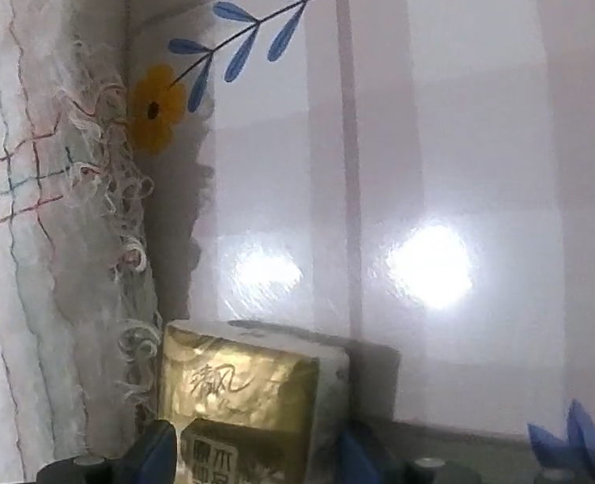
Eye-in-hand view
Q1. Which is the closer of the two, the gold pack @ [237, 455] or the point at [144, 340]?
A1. the gold pack @ [237, 455]

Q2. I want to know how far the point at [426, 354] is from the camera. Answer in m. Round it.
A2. 0.15 m

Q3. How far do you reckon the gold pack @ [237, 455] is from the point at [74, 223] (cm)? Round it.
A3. 9 cm

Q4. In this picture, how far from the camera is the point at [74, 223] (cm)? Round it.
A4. 17 cm

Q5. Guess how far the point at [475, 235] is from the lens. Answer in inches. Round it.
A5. 6 in

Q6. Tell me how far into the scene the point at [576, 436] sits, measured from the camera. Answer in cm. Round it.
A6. 12 cm

